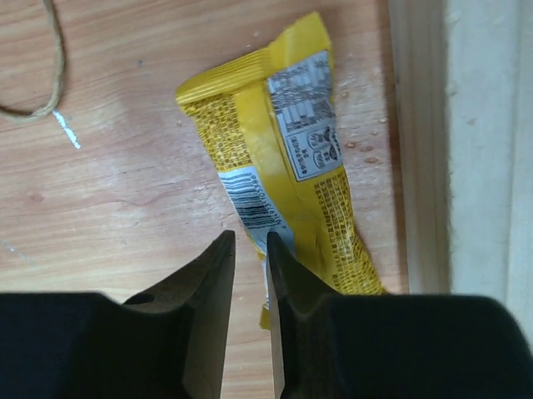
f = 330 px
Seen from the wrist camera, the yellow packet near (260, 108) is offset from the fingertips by 0.5 centimetres to the right.
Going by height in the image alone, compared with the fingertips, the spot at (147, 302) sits lower.
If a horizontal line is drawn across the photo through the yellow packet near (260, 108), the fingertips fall below it.
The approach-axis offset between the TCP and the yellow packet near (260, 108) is 2.1 centimetres.
